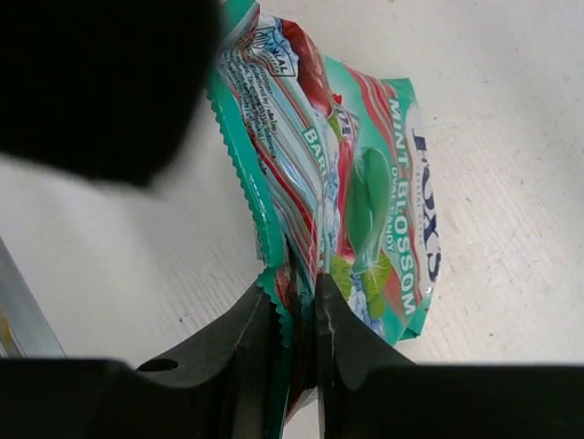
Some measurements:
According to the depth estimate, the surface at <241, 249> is 236 mm from the camera.
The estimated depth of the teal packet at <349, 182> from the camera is 164 mm.
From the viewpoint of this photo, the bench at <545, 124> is 234 mm away.
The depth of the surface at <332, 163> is 143 mm.
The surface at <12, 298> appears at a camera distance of 245 mm.
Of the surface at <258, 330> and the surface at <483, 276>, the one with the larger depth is the surface at <483, 276>.
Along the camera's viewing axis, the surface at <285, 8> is 247 mm out.
